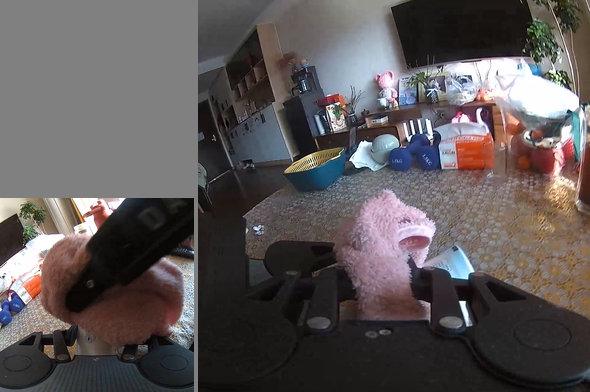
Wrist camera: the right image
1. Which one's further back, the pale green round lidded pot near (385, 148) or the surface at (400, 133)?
The surface at (400, 133).
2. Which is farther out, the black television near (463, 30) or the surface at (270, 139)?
The surface at (270, 139).
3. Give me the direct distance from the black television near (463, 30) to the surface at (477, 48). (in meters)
0.20m.
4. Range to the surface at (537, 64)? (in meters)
1.22m.
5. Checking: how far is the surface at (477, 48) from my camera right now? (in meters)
1.43m.
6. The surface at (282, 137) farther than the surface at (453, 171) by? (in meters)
2.35m.
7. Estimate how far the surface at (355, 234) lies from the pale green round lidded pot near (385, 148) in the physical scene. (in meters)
0.55m.
